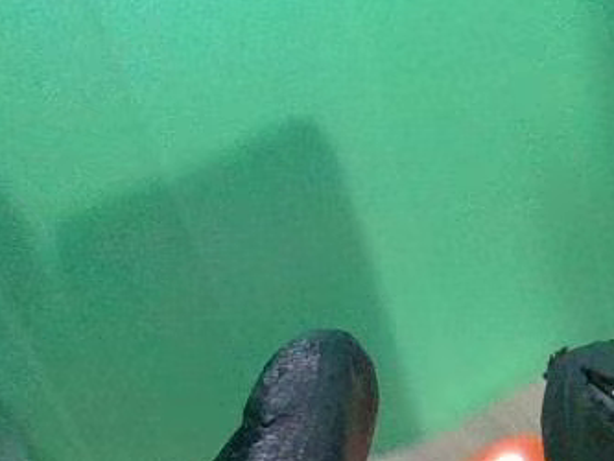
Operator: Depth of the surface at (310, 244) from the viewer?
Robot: Looks like 0.351 meters.
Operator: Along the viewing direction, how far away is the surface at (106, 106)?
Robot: Its depth is about 0.315 meters.
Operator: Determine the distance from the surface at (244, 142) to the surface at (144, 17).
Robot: ~0.062 meters
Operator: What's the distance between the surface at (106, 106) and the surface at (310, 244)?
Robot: Around 0.104 meters, point to point.
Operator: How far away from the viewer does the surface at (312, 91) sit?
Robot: Around 0.333 meters.
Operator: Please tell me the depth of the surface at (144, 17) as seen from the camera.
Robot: About 0.310 meters from the camera.
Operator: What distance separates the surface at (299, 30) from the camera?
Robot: It's about 0.325 meters away.
